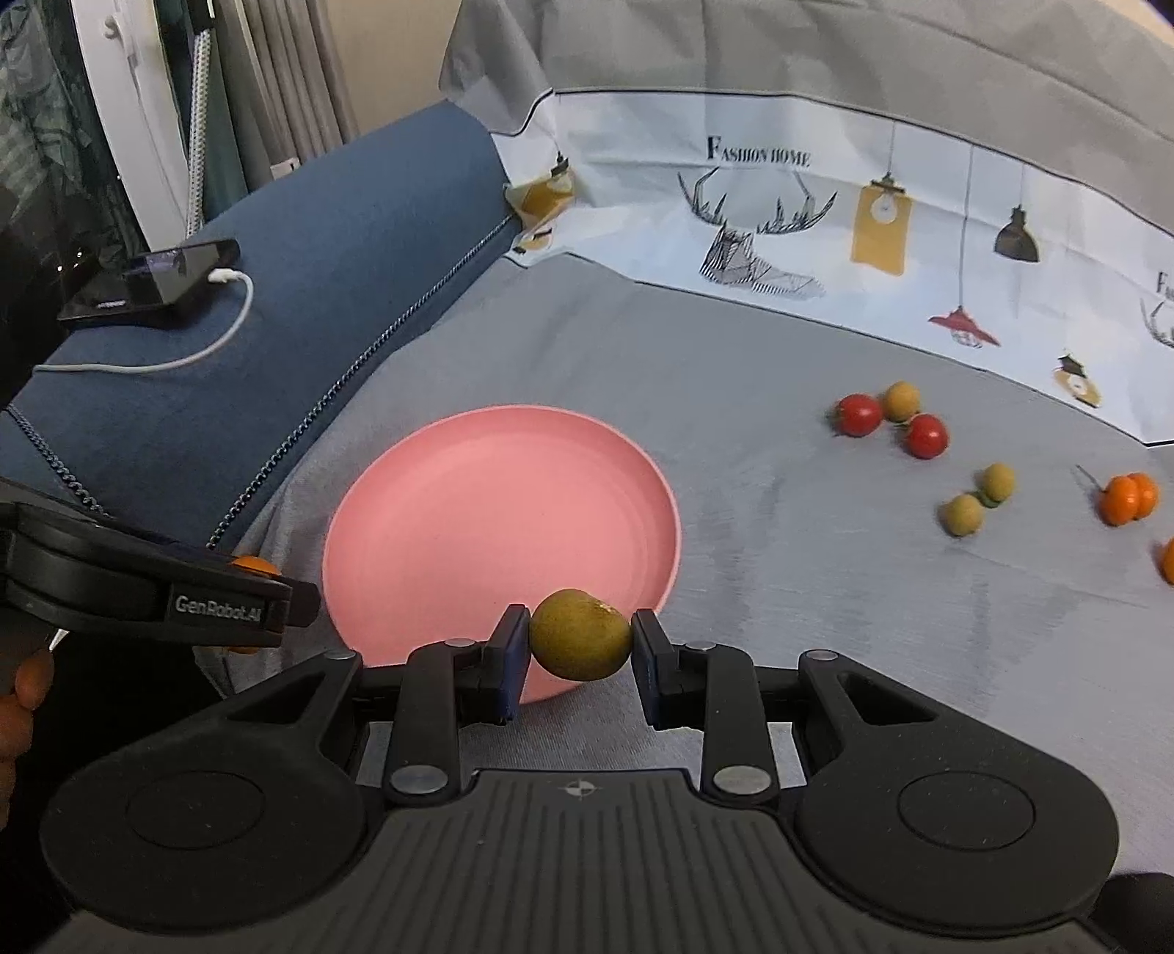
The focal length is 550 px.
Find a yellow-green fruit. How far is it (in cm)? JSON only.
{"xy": [580, 637], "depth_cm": 12.8}
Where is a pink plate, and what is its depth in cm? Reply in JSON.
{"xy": [491, 508], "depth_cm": 32.5}
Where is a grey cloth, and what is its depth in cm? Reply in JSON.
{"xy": [1037, 624], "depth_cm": 24.2}
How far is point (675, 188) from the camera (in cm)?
56.7
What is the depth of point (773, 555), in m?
0.30
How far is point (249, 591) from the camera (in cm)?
12.4
